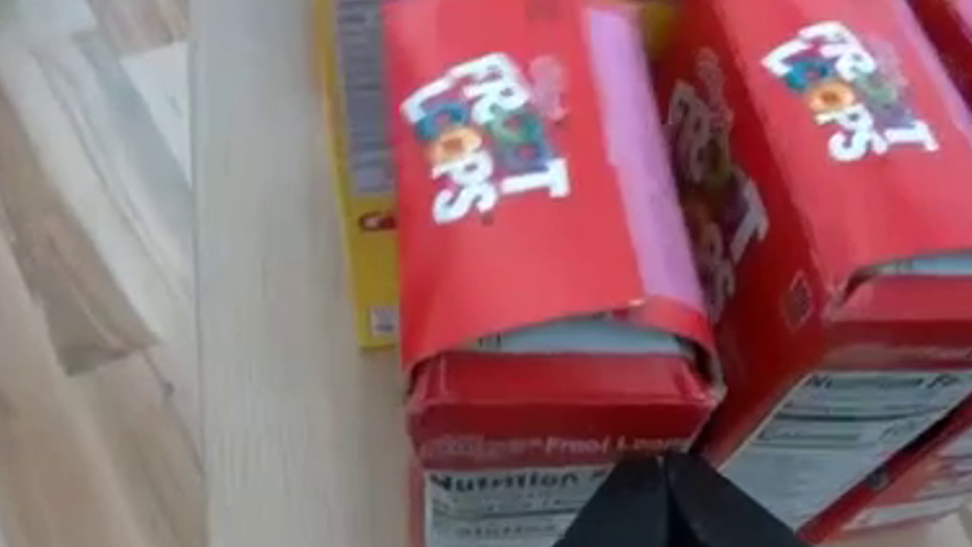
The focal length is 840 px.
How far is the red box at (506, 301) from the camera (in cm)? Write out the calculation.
Physical span ≈ 3.8 cm
Opposite edges: (402, 310), (697, 287)
Span in the image = √((697 - 402)² + (310 - 287)²) = 296 px
Depth = focal length · physical span / span in the image = 840 · 3.8 / 296 = 10.8 cm
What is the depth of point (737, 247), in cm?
13.4
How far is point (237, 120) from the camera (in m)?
0.265
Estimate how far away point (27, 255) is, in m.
0.391
